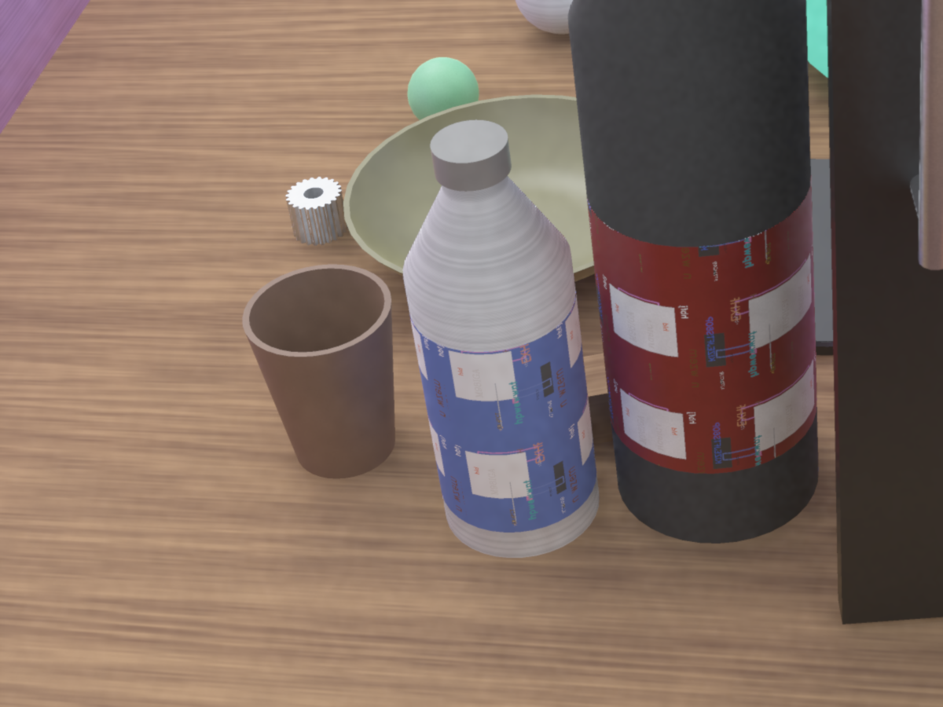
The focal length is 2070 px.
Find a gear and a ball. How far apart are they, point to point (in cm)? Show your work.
Gear: pixel (317, 211), depth ≈ 107.0 cm
Ball: pixel (441, 86), depth ≈ 112.9 cm
Offset in the image plane ≈ 9.6 cm
Depth offset = 112.9 - 107.0 = 5.9 cm
Straight-line distance = √(offset in the image plane² + depth offset²) = √(9.6² + 5.9²) = 11.3 cm
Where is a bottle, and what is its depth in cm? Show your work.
Position in the image: (500, 354)
Edge pixels: (416, 352), (579, 325)
Span in the image = √((579 - 416)² + (352 - 325)²) = 165 px
Actual span ≈ 6.7 cm
Depth = focal length · actual span / span in the image = 2070 · 6.7 / 165 = 84.1 cm
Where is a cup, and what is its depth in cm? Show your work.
Position in the image: (333, 383)
Edge pixels: (299, 269), (380, 464)
Span in the image = √((380 - 299)² + (464 - 269)²) = 211 px
Actual span ≈ 9.5 cm
Depth = focal length · actual span / span in the image = 2070 · 9.5 / 211 = 93.2 cm
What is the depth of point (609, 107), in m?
0.756
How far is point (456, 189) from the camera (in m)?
0.789
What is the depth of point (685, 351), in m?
0.811
